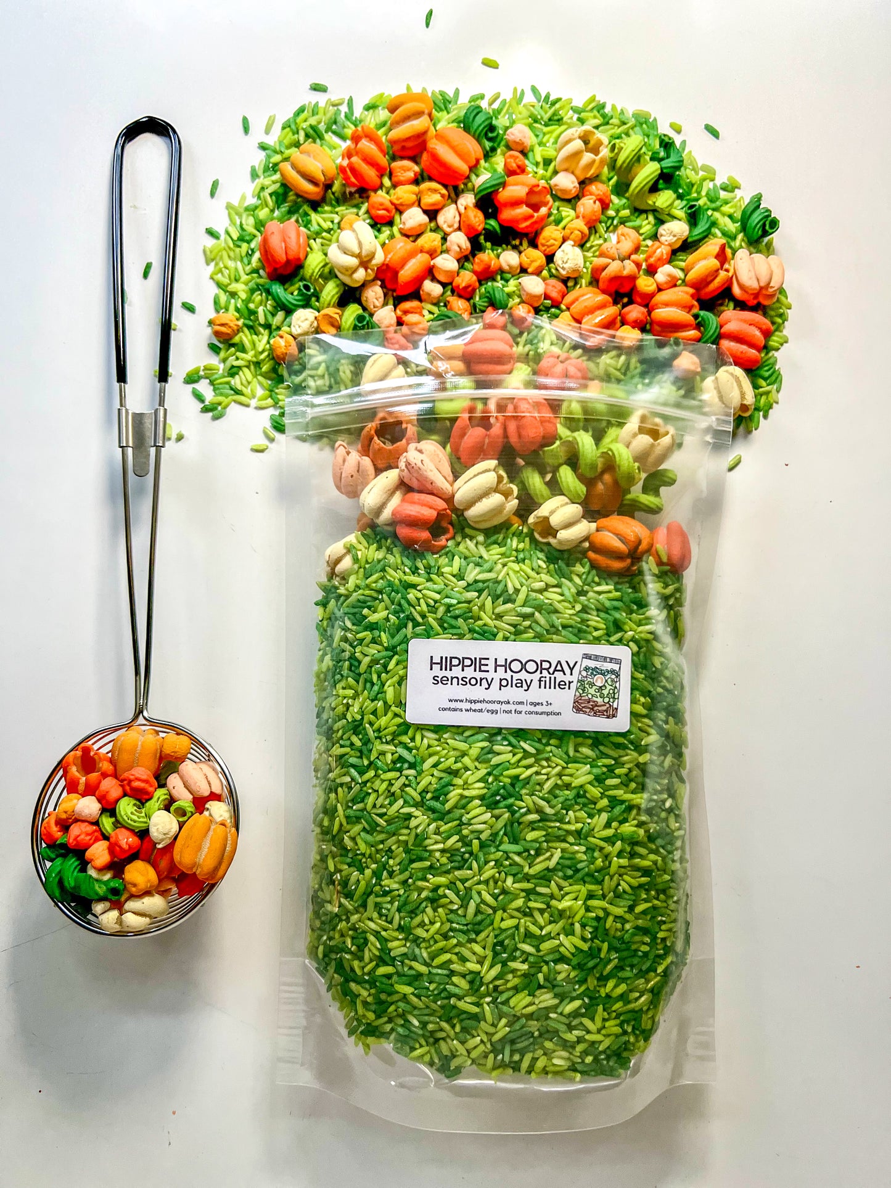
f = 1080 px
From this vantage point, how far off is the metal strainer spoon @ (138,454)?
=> Approx. 34.3cm.
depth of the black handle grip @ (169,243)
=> Approx. 33.9cm.
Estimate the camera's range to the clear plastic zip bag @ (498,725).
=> Approx. 29.0cm.
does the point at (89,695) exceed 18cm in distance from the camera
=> Yes.
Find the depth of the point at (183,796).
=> Approx. 29.6cm.
